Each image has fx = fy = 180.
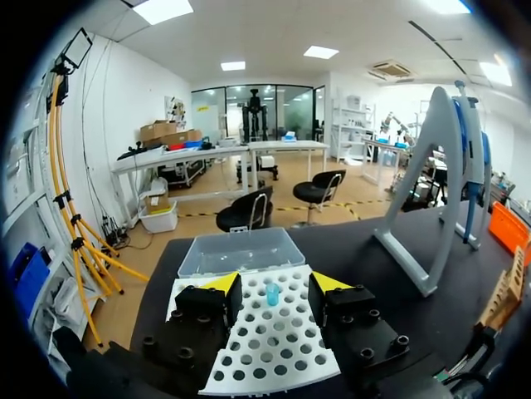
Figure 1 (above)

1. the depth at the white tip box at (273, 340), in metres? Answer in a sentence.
The white tip box at (273, 340) appears at a camera distance of 0.10 m.
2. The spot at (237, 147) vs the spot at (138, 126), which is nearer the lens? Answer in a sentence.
Comparing how far the spot at (237, 147) and the spot at (138, 126) are from the camera, the nearer is the spot at (237, 147).
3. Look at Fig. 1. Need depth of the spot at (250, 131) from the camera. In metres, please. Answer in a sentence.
The spot at (250, 131) has a depth from the camera of 2.85 m.
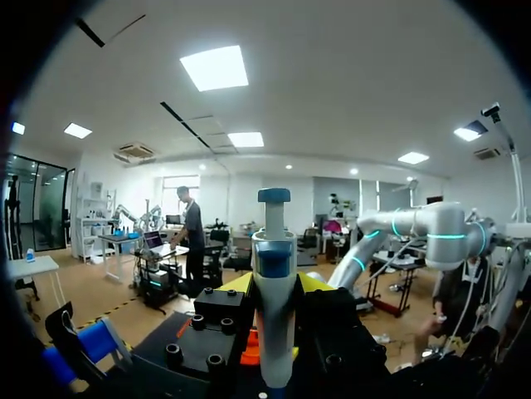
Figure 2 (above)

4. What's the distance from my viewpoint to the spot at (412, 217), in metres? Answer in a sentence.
Relative to the camera, the spot at (412, 217) sits at a depth of 0.40 m.
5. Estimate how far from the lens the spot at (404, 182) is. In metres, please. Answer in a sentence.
The distance from the camera to the spot at (404, 182) comes out to 4.93 m.
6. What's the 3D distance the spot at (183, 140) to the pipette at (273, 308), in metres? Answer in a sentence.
The real-world distance between the spot at (183, 140) and the pipette at (273, 308) is approximately 3.61 m.
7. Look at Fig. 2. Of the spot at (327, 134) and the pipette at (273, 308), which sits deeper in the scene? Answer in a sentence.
Of the spot at (327, 134) and the pipette at (273, 308), the one with the larger depth is the spot at (327, 134).
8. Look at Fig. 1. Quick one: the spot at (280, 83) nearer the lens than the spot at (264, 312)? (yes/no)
no
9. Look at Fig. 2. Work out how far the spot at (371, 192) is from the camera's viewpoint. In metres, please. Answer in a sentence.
The camera sees the spot at (371, 192) at a depth of 5.37 m.
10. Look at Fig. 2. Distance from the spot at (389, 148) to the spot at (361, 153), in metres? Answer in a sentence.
A string stretched from the spot at (361, 153) to the spot at (389, 148) would measure 0.72 m.
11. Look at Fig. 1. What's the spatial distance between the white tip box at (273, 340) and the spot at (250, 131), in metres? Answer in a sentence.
The distance of the white tip box at (273, 340) from the spot at (250, 131) is about 3.13 m.
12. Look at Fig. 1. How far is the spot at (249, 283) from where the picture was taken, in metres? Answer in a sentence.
The spot at (249, 283) is at a depth of 0.15 m.
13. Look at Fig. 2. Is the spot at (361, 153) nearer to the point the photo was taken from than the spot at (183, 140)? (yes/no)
no
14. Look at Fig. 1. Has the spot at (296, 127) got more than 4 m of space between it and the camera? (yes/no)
yes
